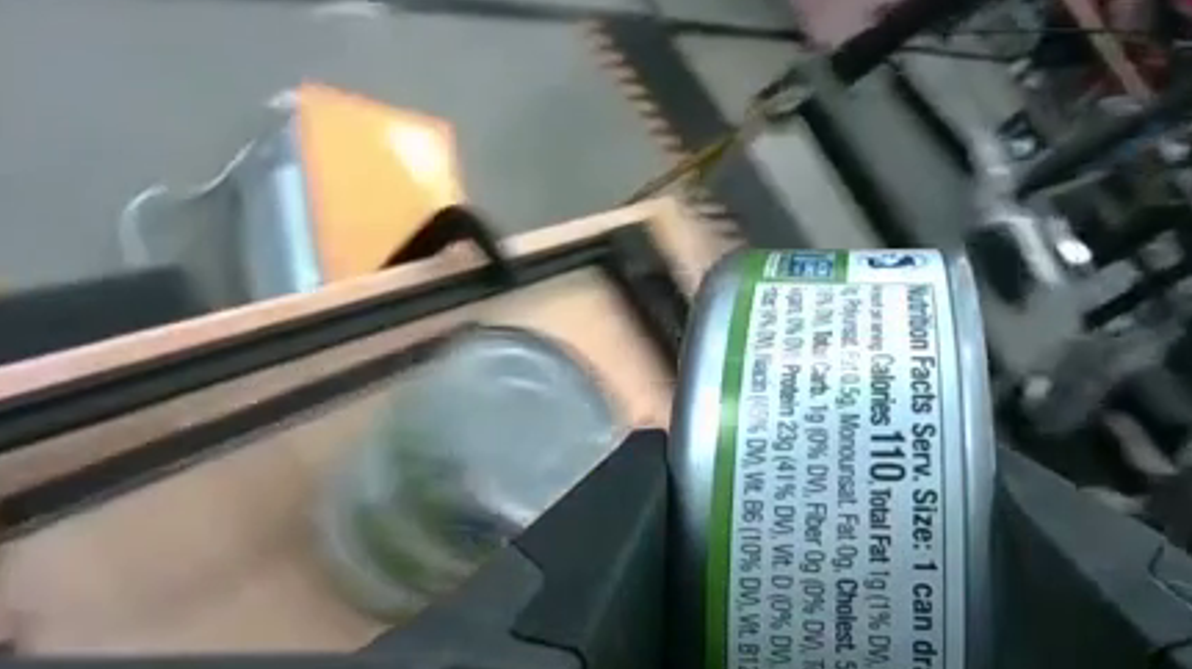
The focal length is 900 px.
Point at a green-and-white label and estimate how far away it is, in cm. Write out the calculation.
Location: (836, 581)
Endpoints: (714, 526), (963, 526)
Span in pixels = 963 - 714 = 249 px
Actual span ≈ 2.4 cm
Distance = focal length × actual span / span in pixels = 900 × 2.4 / 249 = 8.7 cm
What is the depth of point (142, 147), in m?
1.504
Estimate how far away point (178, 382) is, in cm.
47.6
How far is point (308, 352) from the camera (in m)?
0.546
